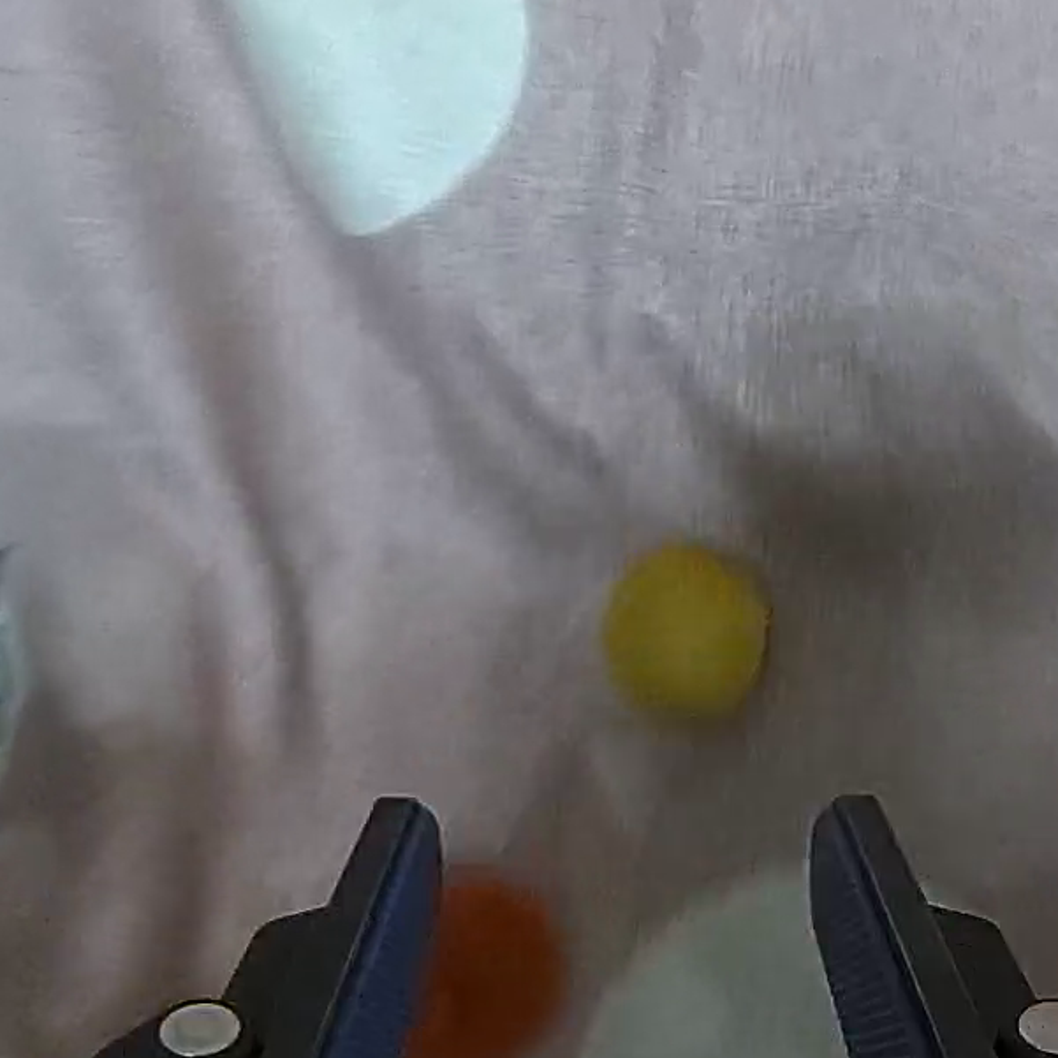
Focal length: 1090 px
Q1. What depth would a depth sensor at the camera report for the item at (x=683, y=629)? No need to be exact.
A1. ~162 millimetres

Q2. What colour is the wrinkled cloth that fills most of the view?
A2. Pale greyish white

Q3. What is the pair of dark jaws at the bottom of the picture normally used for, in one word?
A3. Gripping

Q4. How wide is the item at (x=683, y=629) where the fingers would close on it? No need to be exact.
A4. ~26 millimetres

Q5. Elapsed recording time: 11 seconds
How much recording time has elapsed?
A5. 11 seconds

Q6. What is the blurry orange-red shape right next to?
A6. It is right next to the left gripper finger.

